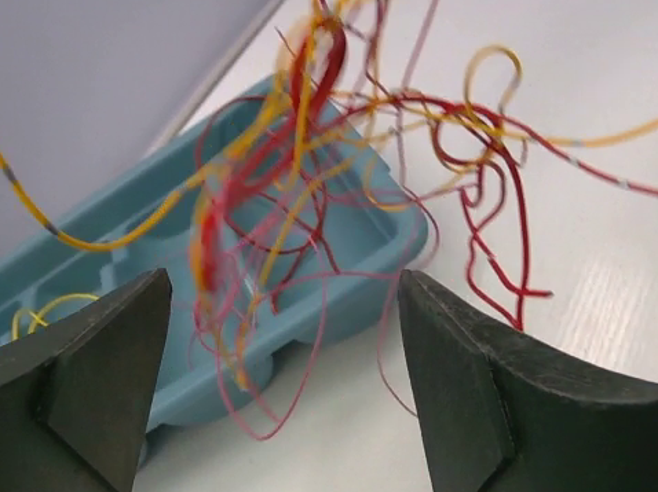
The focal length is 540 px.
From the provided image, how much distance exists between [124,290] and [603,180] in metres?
0.407

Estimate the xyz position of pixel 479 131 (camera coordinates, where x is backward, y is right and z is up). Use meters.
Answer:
(-0.514, 0.143, 0.110)

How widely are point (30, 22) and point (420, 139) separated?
468mm

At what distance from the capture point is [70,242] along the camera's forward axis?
55.3 centimetres

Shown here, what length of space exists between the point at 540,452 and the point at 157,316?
0.098m

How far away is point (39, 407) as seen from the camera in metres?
0.076

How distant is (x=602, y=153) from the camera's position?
1.456 feet

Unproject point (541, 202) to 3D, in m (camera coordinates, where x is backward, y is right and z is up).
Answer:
(-0.440, 0.171, 0.035)

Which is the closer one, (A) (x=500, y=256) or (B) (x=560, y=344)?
(B) (x=560, y=344)

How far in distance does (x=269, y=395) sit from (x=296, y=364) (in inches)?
1.27

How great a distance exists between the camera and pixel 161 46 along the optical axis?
0.742 metres

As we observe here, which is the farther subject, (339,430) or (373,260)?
(339,430)

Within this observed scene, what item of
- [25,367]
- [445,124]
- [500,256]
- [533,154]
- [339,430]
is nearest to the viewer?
[25,367]

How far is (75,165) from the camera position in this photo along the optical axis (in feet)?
2.226

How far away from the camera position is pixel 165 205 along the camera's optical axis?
0.561 m

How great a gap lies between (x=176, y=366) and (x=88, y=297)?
0.184 metres

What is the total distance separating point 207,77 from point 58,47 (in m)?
0.231

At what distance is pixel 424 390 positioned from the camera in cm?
12.1

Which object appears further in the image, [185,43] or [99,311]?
[185,43]

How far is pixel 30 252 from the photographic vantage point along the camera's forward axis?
21.92 inches

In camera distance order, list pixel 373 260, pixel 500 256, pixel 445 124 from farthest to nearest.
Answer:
pixel 445 124 > pixel 500 256 > pixel 373 260

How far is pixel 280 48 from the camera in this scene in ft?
2.534

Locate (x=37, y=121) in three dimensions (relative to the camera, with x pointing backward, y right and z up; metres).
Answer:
(-0.627, -0.353, 0.151)
